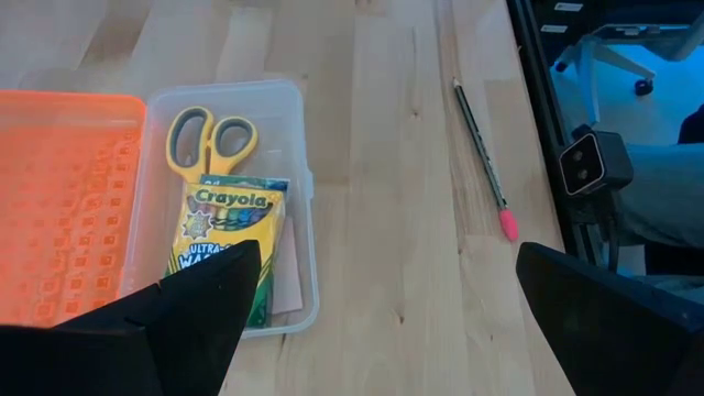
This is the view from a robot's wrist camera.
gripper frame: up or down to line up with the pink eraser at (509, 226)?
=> To aim directly at the pink eraser at (509, 226), the end effector must shift, in its own frame, down.
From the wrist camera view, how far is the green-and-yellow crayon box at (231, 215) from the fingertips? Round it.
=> About 0.18 meters straight-line.
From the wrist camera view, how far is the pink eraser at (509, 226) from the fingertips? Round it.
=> About 0.23 meters straight-line.
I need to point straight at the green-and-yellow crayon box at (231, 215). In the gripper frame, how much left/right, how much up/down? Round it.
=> The gripper should go 0.10 meters left and 0.04 meters down.
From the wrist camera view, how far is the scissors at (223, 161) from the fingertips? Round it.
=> About 0.24 meters straight-line.
